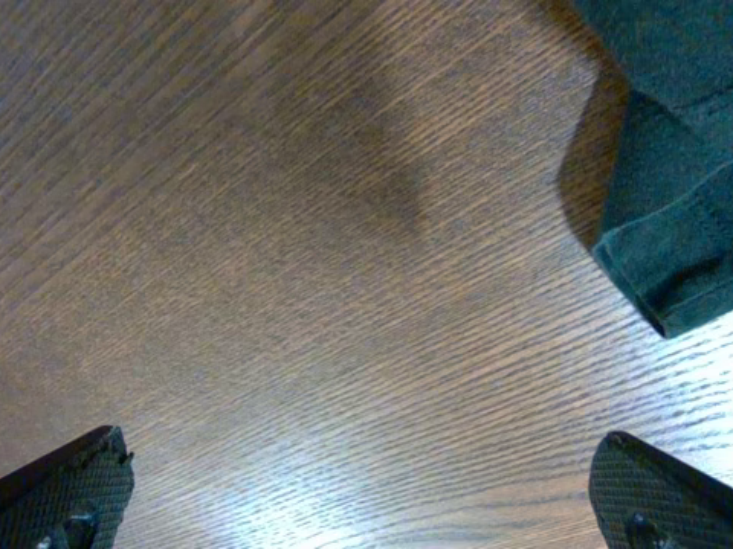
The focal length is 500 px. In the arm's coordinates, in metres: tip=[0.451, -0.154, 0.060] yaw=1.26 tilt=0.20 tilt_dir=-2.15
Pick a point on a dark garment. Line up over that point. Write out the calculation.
Dark garment: pixel (729, 214)
Going straight down, the gripper lands at: (401, 309)
Error right in the image ≈ 0.082 m
Error up in the image ≈ 0.036 m
Image right, in the arm's axes = (cos(yaw), sin(yaw)) = (cos(1.26), sin(1.26)) = (0.306, 0.952)
Image up, in the arm's axes = (-sin(yaw), cos(yaw)) = (-0.952, 0.306)
Move = error right * image right + error up * image up = 0.082 * (0.306, 0.952) + 0.036 * (-0.952, 0.306) = (-0.009, 0.089) m
New position = tip + move = (0.451, -0.154) + (-0.009, 0.089) = (0.442, -0.065) m
Length of the move = sqrt((-0.009)^2 + 0.089^2) = 0.089 m
Lined up to begin with (within 0.02 m)? 0.089 >= 0.02, so no
